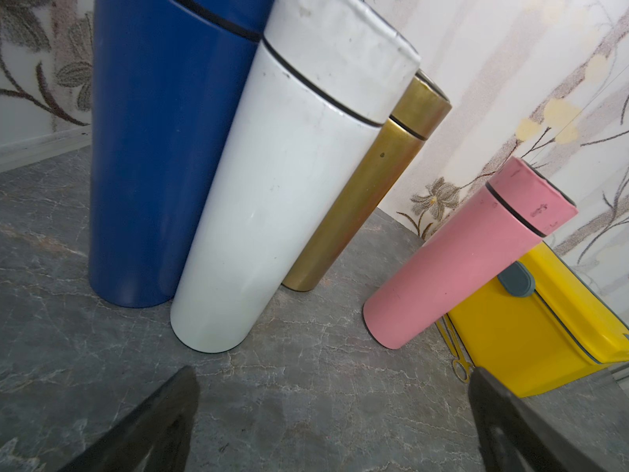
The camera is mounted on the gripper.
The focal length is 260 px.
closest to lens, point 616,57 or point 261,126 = point 261,126
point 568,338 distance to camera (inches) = 10.6
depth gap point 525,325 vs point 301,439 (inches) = 4.6
